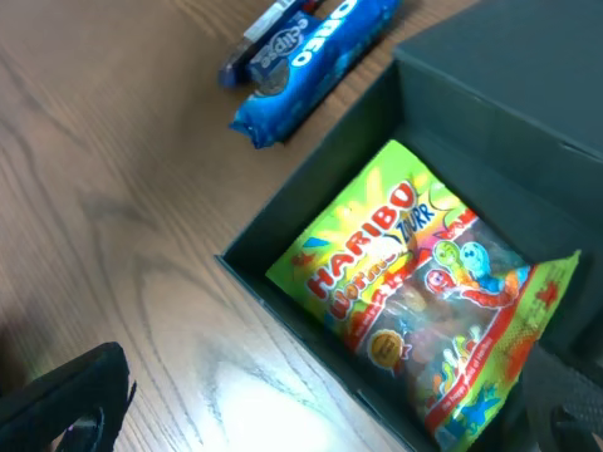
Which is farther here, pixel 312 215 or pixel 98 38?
pixel 98 38

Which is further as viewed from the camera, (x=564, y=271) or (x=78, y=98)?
(x=78, y=98)

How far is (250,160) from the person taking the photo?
0.378 metres

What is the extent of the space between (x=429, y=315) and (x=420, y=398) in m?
0.051

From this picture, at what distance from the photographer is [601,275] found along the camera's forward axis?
0.256m

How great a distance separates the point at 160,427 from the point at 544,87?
368 mm

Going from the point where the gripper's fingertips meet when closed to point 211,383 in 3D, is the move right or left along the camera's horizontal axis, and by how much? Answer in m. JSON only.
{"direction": "left", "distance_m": 0.074}

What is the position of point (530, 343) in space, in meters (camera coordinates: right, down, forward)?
(0.136, 0.070, 0.235)

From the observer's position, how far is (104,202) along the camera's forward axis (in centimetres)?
41.8

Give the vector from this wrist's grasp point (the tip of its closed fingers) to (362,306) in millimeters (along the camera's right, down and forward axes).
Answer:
(38, 21, 185)

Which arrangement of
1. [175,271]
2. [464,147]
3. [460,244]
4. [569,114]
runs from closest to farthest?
[569,114] → [460,244] → [464,147] → [175,271]

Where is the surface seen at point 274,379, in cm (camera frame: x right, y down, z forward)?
(-2.0, 11.5, 30.7)

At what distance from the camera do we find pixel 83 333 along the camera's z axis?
0.376 metres

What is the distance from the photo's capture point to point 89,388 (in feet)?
0.277

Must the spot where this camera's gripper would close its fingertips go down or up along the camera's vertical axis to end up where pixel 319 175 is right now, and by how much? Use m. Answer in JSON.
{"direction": "up", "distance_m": 0.070}

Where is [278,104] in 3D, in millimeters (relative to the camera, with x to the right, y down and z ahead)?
(-19, -101, 341)

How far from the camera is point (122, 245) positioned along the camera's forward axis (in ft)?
1.292

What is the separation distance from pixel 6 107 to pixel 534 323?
0.617 metres

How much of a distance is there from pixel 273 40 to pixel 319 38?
61 mm

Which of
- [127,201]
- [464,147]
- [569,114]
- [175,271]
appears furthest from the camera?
[127,201]

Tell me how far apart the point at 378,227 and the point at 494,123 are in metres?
0.103

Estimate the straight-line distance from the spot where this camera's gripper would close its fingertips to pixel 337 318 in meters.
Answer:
0.196

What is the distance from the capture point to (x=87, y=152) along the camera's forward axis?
1.473 ft

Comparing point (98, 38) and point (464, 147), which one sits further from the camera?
point (98, 38)

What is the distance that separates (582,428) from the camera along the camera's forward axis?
69 mm

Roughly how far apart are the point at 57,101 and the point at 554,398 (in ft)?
1.861

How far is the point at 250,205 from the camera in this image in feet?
1.188
